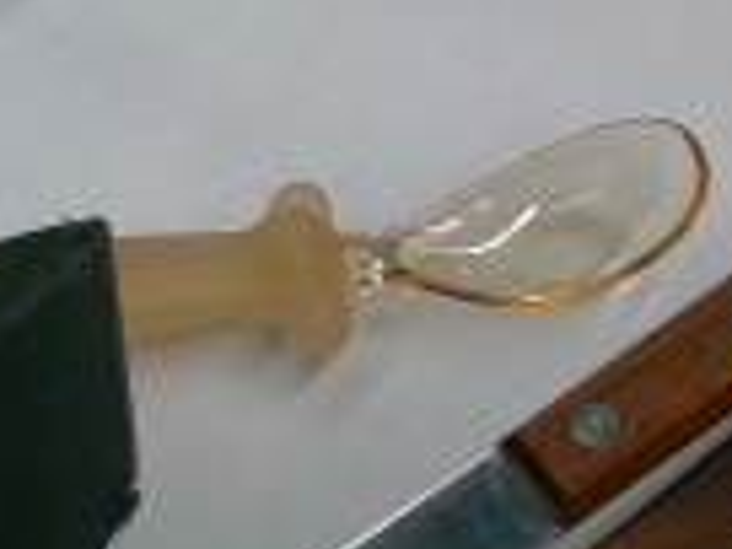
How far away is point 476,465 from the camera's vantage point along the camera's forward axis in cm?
14.3

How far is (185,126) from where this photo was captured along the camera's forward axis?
0.184 metres

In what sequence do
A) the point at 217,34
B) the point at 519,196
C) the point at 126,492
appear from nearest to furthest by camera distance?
the point at 126,492 → the point at 519,196 → the point at 217,34

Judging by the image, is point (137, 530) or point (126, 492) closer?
point (126, 492)

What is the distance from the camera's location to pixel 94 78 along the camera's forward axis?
0.191 metres

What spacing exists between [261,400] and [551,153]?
0.194 ft

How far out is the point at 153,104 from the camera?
0.187m

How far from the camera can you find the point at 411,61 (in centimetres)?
19.2

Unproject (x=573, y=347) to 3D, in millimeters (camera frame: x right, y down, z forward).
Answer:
(29, 10, 158)

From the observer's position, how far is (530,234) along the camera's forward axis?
17.0cm

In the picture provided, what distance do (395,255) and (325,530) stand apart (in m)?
0.038

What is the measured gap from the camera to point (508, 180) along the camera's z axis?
176mm

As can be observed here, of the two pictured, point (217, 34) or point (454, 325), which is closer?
point (454, 325)

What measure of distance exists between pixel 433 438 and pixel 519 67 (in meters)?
0.070

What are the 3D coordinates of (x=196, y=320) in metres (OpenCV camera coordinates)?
(-0.021, 0.006, 0.155)

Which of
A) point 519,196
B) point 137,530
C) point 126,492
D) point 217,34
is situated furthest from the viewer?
point 217,34

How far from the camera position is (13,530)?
78 millimetres

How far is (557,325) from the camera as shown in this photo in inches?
6.32

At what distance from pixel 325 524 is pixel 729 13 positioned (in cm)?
11.5

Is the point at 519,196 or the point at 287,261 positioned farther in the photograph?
the point at 519,196

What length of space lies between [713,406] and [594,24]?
3.20 inches

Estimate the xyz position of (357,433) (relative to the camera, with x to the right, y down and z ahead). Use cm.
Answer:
(0.0, 2.0, 15.2)

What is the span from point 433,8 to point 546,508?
9.6 centimetres
